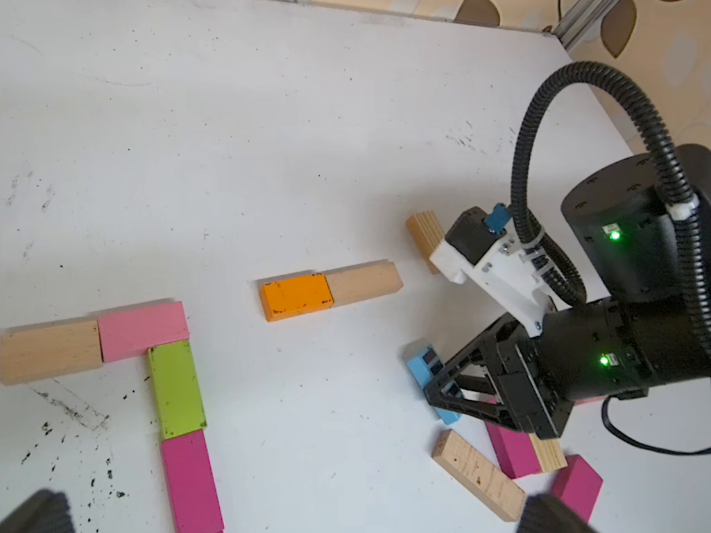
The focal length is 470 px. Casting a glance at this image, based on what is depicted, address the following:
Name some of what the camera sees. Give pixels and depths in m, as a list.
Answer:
- plain wood block (51,351): 0.285 m
- pink block (143,329): 0.316 m
- orange block (295,296): 0.380 m
- lime green block (177,388): 0.310 m

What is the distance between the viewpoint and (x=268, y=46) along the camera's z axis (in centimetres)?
52.4

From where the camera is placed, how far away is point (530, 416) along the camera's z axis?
0.338 meters

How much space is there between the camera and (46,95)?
376 mm

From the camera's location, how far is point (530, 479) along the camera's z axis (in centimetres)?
41.6

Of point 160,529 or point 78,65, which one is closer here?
point 160,529

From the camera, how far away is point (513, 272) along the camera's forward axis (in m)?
0.343

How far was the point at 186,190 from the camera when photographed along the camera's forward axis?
1.296 feet

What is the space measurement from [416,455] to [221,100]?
36.0cm

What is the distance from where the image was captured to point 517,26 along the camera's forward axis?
0.809m

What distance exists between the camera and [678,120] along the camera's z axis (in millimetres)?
750

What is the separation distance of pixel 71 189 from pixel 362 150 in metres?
0.291

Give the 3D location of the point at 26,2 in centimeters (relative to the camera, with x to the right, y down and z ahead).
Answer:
(-32.3, -24.4, 41.1)

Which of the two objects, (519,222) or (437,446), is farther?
(437,446)

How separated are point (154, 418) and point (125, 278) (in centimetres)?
10.3

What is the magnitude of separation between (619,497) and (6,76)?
643 mm

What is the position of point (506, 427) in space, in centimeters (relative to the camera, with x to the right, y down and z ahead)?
(11.0, 11.3, 37.0)

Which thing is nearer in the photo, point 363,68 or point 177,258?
point 177,258
